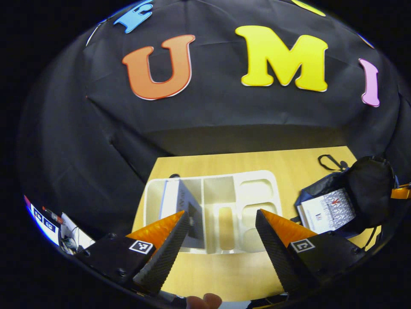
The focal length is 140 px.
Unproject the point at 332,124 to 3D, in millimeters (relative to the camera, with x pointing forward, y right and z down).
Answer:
(387, 550, -159)

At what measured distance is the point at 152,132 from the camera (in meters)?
0.550

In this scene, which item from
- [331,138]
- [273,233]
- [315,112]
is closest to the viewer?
[273,233]

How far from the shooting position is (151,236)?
8.6 centimetres

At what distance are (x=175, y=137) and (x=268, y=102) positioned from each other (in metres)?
0.399

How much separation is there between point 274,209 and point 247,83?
41.0 centimetres

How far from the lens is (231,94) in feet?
1.308

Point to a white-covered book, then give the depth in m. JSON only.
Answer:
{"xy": [328, 212], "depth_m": 0.252}

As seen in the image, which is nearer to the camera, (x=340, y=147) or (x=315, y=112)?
(x=315, y=112)

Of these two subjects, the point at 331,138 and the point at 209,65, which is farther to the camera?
the point at 331,138

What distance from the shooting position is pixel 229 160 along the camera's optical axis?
23.47 inches

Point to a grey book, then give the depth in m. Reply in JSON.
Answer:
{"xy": [184, 205], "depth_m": 0.275}

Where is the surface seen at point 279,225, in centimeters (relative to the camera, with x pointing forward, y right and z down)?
(9.3, 6.3, 7.3)

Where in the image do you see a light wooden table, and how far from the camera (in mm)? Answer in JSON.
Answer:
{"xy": [226, 163], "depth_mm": 588}

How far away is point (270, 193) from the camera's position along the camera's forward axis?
0.901ft

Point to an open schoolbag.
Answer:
(367, 189)

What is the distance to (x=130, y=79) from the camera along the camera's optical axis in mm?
366

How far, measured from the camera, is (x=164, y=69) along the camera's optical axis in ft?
1.130

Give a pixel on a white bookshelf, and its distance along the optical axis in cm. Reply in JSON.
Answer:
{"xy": [213, 210], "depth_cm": 41.9}

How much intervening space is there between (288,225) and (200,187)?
0.290 meters

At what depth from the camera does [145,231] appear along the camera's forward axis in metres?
0.094

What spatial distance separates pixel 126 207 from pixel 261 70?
1.034m
